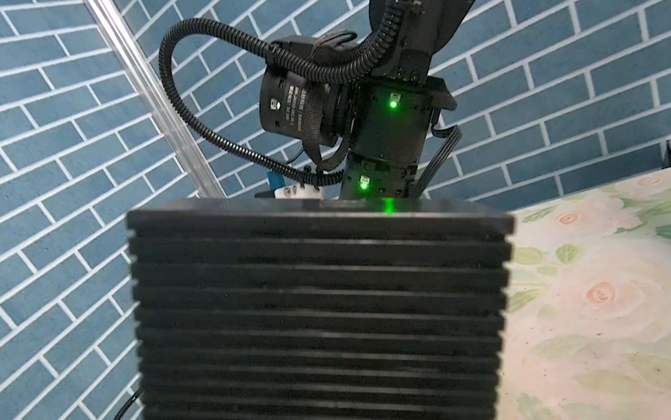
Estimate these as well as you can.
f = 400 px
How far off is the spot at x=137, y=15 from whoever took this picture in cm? 72.8
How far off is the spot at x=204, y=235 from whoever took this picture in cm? 6.4
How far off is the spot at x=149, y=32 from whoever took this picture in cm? 73.6
